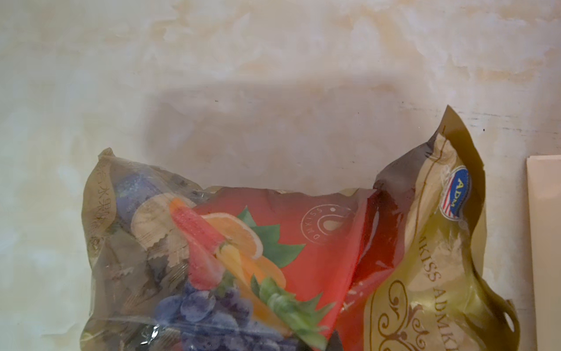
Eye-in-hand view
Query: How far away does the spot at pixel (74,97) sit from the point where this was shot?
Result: 24.8 cm.
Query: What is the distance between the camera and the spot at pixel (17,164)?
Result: 24.7 cm.
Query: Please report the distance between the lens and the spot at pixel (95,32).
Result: 25.1 cm.
